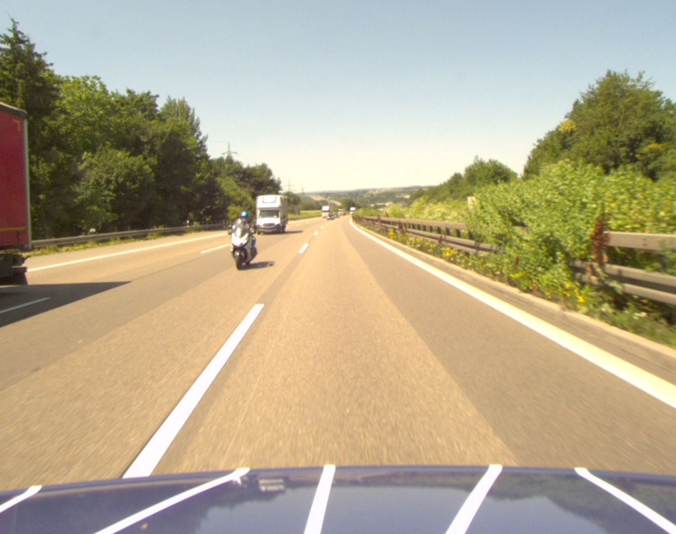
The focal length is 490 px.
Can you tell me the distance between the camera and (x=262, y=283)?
40.3ft

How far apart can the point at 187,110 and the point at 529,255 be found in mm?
68651

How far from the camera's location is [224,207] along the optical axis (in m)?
69.5

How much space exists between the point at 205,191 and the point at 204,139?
30.9ft

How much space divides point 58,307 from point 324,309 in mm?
5204

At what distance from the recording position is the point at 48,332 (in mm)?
7415

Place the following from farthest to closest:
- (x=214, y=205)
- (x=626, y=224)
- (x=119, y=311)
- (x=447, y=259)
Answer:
(x=214, y=205)
(x=447, y=259)
(x=119, y=311)
(x=626, y=224)

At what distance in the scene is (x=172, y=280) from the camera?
42.7 feet

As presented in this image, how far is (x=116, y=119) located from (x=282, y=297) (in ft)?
144

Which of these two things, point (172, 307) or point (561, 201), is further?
point (172, 307)

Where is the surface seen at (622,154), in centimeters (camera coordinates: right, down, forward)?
(3144, -1252, 5371)

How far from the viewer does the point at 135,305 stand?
9.51 m

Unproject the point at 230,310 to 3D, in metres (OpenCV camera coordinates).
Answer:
(-1.89, 0.74, 8.77)

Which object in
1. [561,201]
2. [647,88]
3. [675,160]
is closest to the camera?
[561,201]

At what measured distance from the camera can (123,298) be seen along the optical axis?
1031 cm

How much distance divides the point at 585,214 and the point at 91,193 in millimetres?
39666

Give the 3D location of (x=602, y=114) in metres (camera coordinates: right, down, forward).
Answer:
(30.76, -17.85, 56.03)

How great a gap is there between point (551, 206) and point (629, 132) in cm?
5094

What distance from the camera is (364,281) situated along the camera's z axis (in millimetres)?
12049

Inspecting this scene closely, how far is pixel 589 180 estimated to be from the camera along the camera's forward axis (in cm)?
773

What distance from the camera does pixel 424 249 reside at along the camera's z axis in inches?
693

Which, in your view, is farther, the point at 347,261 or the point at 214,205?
the point at 214,205

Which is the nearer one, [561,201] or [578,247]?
[578,247]
